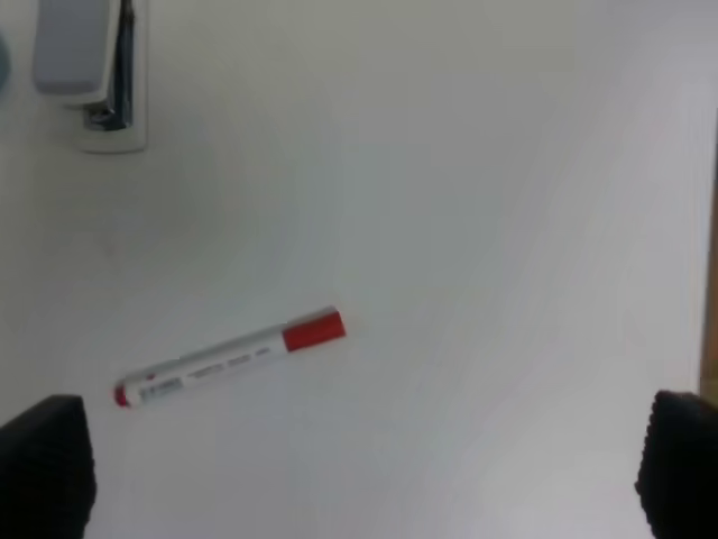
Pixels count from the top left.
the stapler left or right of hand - Left.
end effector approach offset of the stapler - 0.303 m.
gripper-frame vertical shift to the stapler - 0.043 m up.
